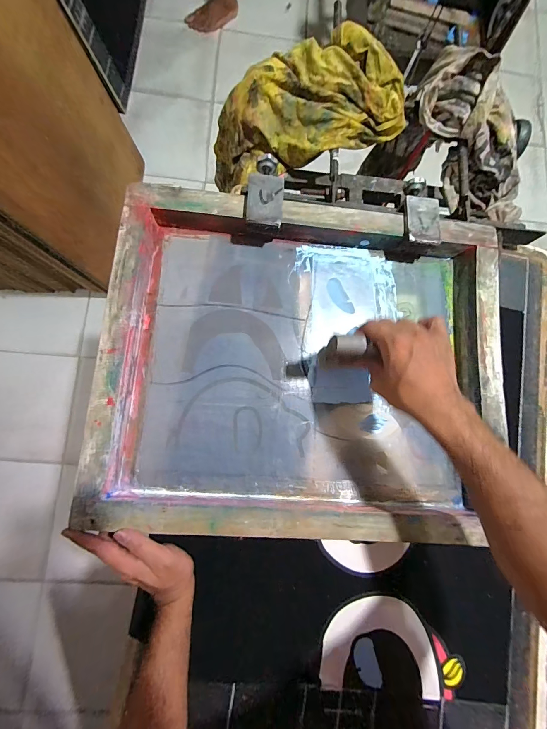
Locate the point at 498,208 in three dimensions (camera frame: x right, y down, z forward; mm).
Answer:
(392, -271, 533)

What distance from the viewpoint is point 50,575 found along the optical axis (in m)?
1.066

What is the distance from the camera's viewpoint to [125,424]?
424mm

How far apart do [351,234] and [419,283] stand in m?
0.139

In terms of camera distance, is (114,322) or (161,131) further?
(161,131)

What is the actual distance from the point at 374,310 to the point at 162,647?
1.679 ft

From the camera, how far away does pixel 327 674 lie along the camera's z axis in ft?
1.407

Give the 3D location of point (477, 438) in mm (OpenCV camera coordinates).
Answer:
(194, 70, 290)

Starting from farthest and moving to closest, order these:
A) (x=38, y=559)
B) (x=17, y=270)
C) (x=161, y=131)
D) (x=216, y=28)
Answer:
(x=216, y=28)
(x=161, y=131)
(x=38, y=559)
(x=17, y=270)

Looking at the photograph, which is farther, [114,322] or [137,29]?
[137,29]

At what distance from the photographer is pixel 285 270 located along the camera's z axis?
0.488 m

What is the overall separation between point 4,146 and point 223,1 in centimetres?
139.7

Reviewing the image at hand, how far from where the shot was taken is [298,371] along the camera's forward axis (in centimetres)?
46.0

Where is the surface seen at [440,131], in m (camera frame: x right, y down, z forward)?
(0.282, -0.394, 0.518)

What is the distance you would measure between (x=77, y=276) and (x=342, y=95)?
0.974 metres

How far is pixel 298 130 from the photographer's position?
1.650ft

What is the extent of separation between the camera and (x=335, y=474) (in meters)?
0.440

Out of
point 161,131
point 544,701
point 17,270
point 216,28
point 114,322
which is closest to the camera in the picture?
point 114,322

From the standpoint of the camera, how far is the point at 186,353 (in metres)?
0.455

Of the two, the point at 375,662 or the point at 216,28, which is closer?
the point at 375,662

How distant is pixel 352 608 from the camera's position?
44.8 centimetres

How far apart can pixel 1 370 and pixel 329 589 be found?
53.68 inches

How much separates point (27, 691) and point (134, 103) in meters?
2.252
